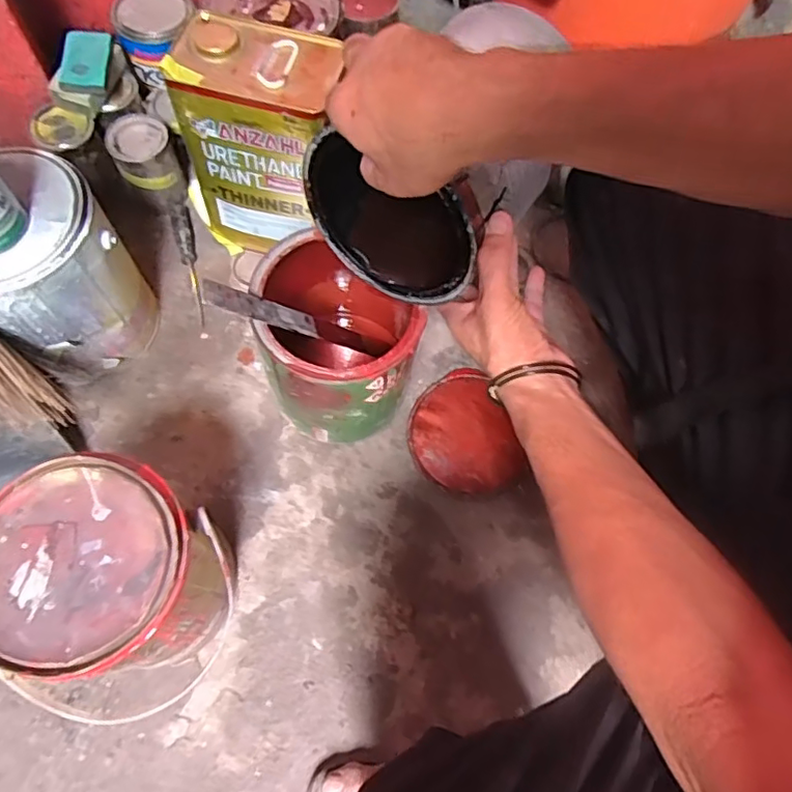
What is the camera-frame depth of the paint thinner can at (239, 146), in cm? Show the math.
Edges: (235, 16), (236, 253)
True size across the line of sight ≈ 27.3 cm
Size in pixels = √((236 − 235)² + (253 − 16)²) = 237 px
Focal length ≈ 600 px
Depth = focal length × true size ÷ size in pixels = 600 × 27.3 ÷ 237 = 69.1 cm
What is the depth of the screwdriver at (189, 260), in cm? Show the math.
Edges: (176, 202), (204, 325)
True size across the line of sight ≈ 16.6 cm
Size in pixels = √((204 − 176)² + (325 − 202)²) = 126 px
Depth = focal length × true size ÷ size in pixels = 600 × 16.6 ÷ 126 = 79.0 cm
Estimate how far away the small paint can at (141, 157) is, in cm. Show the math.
Edges: (117, 118), (166, 210)
True size across the line of sight ≈ 13.7 cm
Size in pixels = √((166 − 117)² + (210 − 118)²) = 104 px
Depth = focal length × true size ÷ size in pixels = 600 × 13.7 ÷ 104 = 79.0 cm
